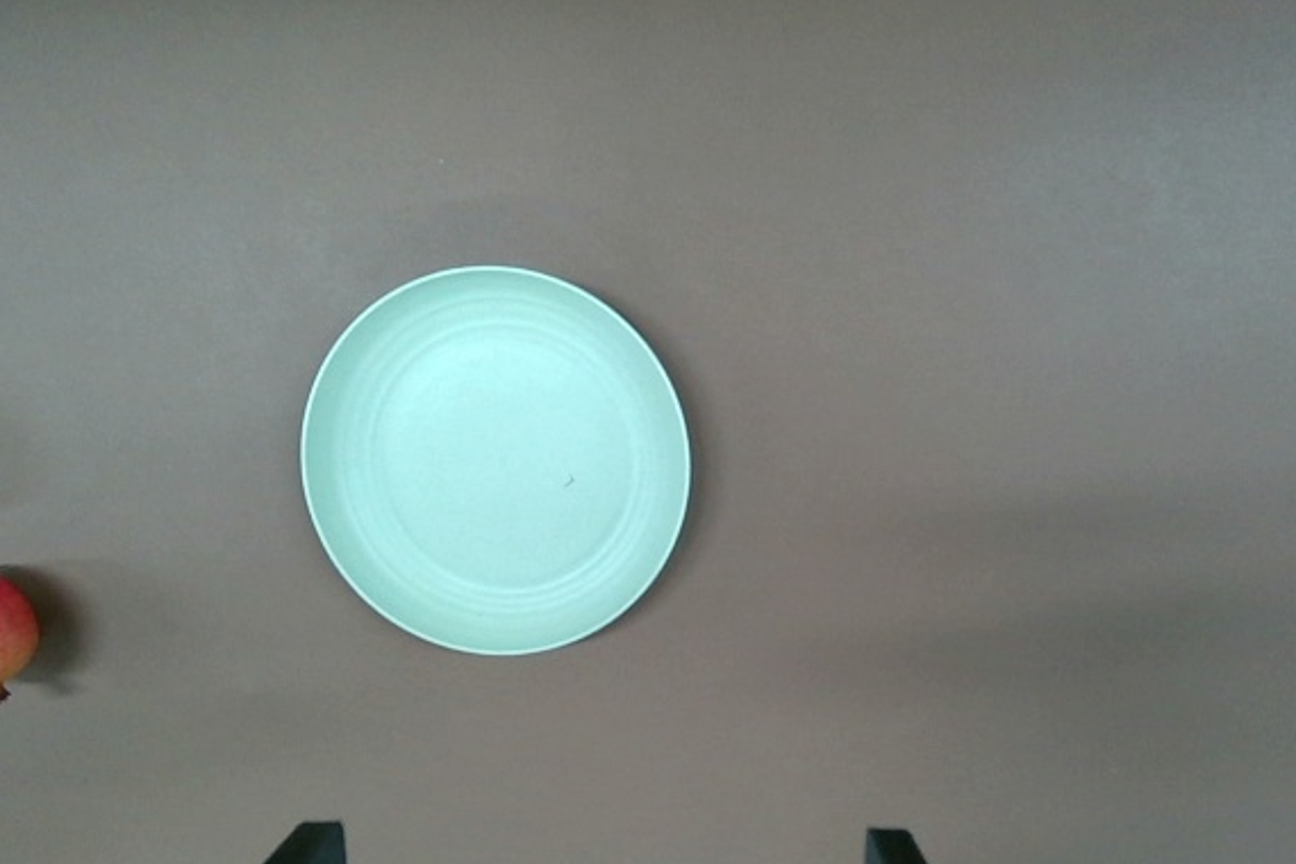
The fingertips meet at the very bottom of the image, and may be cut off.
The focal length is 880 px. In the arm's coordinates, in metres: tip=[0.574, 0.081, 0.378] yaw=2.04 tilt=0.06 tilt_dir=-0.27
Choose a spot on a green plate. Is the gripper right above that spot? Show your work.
Green plate: at (496, 455)
Going straight down, the gripper lands at: (671, 531)
Offset right in the image ≈ -0.104 m
Offset up in the image ≈ 0.044 m
Image right, in the arm's axes = (cos(yaw), sin(yaw)) = (cos(2.04), sin(2.04)) = (-0.452, 0.892)
Image up, in the arm's axes = (-sin(yaw), cos(yaw)) = (-0.892, -0.452)
Move = offset right × image right + offset up × image up = -0.104 × (-0.452, 0.892) + 0.044 × (-0.892, -0.452) = (0.008, -0.113) m
Goal = tip + move = (0.574, 0.081) + (0.008, -0.113) = (0.582, -0.032) m
Length of the move = √(0.008² + (-0.113)²) = 0.113 m
Lined up (within 0.02 m)? 0.113 ≥ 0.02, so no
